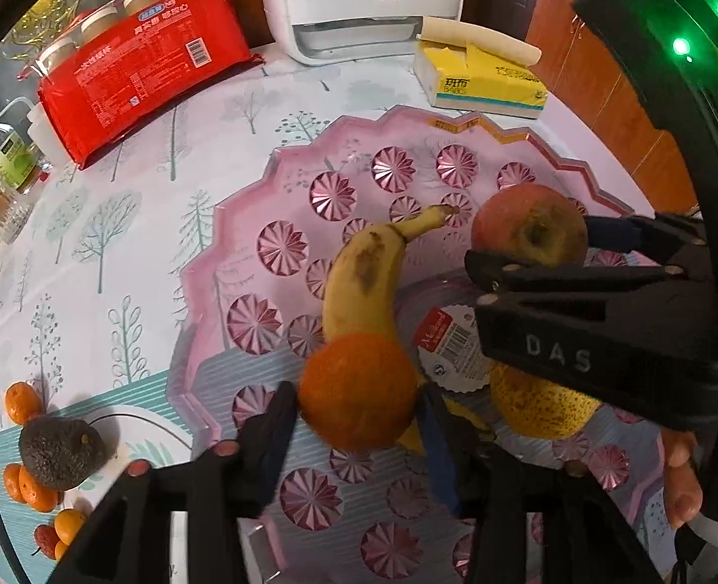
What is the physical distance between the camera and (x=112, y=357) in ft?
0.581

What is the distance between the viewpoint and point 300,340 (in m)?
0.154

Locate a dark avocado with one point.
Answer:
(60, 452)

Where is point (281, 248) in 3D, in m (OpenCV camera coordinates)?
(-0.040, -0.023, 0.158)

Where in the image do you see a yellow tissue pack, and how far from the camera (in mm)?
[485, 84], 249 mm

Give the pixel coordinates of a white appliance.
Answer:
(360, 15)

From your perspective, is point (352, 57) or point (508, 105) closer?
point (508, 105)

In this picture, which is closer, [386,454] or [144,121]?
[386,454]

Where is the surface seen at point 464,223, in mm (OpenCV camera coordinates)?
(70, -46, 195)

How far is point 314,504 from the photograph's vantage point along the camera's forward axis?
105mm

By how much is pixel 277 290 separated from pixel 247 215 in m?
0.041

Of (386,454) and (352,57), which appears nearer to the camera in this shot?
(386,454)

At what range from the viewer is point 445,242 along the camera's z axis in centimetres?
19.7

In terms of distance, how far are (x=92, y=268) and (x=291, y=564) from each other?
0.290m

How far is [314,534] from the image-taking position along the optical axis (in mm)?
93

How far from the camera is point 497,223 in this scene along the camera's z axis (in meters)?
0.136

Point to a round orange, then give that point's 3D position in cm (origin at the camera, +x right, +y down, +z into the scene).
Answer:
[357,391], at (0.0, 3.2, 9.6)

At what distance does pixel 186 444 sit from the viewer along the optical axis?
0.508 ft

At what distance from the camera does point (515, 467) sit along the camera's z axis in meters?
0.063

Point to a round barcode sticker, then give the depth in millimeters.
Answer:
[450,351], 174 millimeters

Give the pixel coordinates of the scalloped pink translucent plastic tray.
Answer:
[547, 144]

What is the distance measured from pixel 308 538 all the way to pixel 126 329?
0.646 ft

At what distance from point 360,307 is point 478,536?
0.111 meters
